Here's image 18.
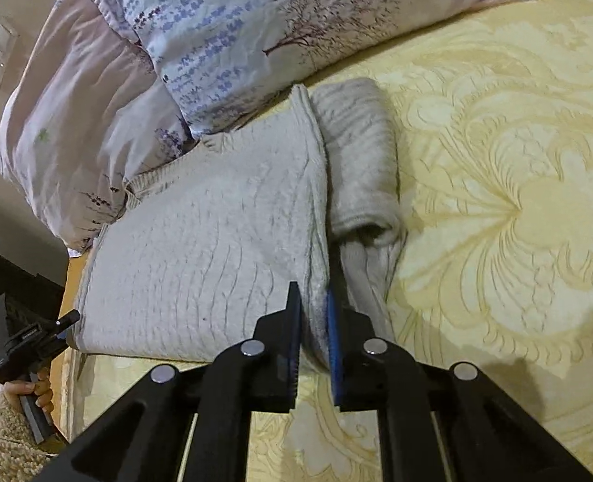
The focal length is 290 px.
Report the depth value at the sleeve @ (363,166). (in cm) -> 16.0cm
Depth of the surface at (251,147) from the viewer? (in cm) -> 27.5cm
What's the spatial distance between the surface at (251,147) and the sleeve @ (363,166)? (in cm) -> 14.9cm
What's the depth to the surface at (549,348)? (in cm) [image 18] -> 8.4cm
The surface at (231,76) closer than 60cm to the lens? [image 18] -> Yes
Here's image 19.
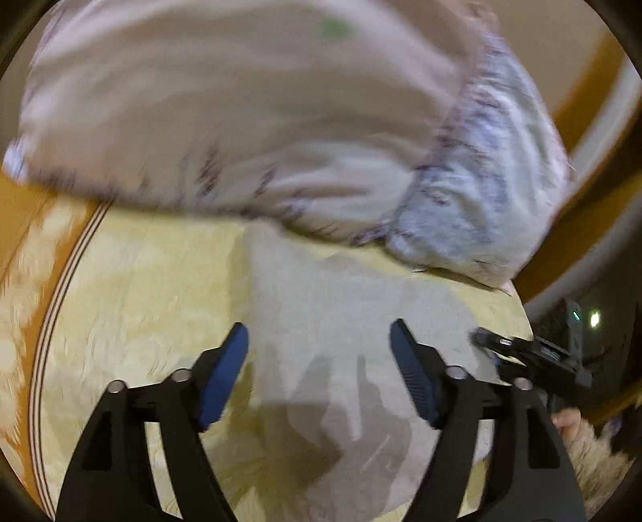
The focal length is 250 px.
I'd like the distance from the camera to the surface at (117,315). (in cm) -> 14.2cm
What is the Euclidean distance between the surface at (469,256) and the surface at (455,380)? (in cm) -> 34.8cm
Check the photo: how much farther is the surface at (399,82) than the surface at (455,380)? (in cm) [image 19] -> 10.3cm
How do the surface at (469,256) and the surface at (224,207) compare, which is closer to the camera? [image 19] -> The surface at (224,207)
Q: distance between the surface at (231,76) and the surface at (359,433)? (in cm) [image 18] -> 31.9cm
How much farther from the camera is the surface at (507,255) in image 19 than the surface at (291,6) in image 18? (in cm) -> 15.8cm
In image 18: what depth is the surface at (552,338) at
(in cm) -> 8.5cm
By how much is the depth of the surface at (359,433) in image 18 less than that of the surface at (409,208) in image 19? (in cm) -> 20.0cm
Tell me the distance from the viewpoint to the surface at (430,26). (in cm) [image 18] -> 21.4cm
